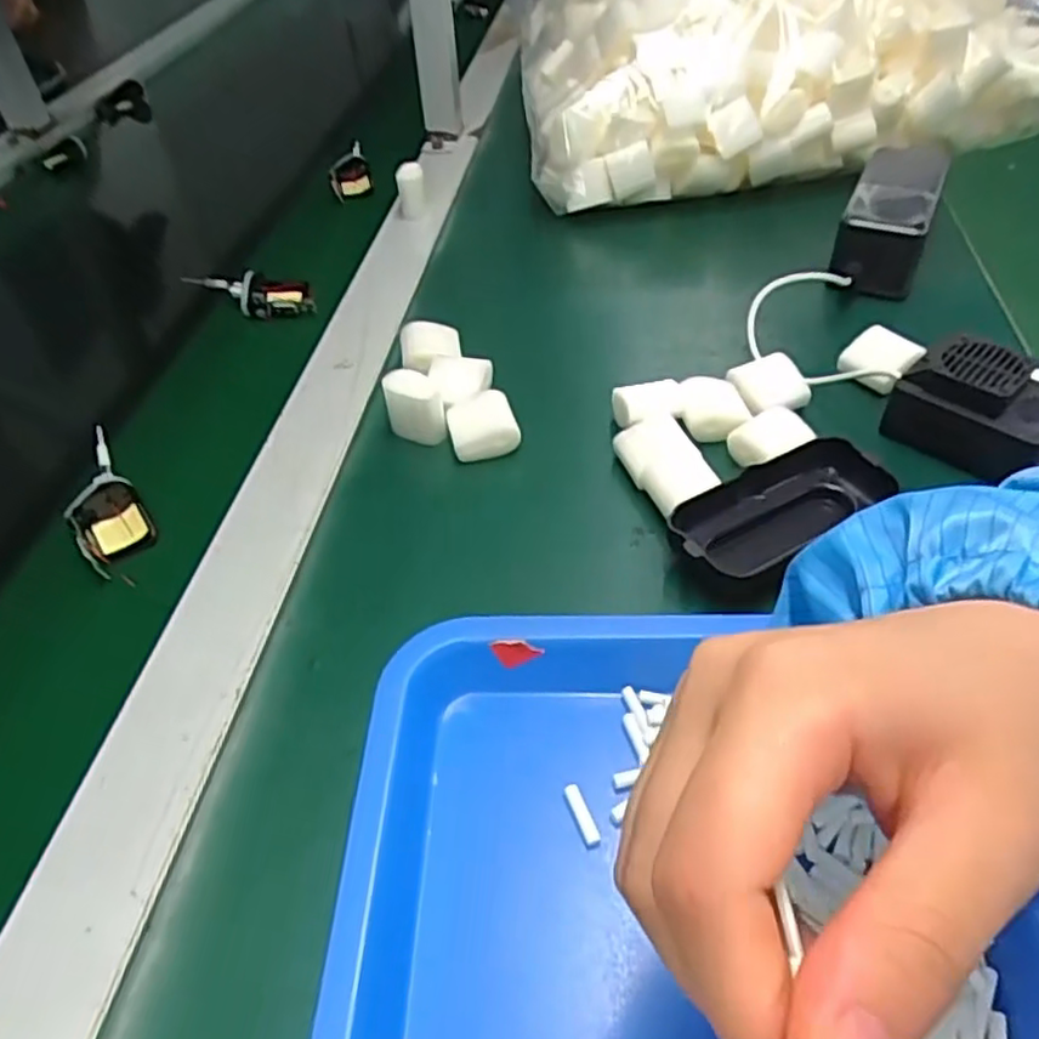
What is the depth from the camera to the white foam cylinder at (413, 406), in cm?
43.9
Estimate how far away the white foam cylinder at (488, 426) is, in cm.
43.8
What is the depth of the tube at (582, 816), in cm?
29.2
